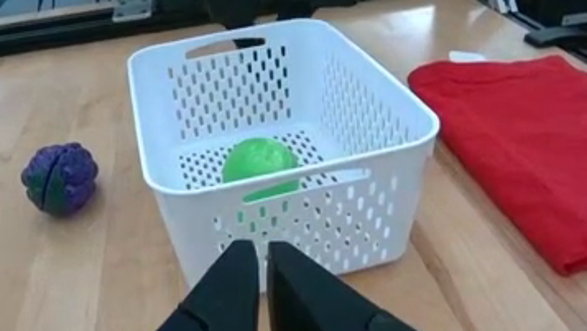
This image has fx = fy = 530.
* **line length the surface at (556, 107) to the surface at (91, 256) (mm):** 343
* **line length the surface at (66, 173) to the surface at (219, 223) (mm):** 150
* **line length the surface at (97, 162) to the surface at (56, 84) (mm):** 178
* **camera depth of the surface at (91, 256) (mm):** 322
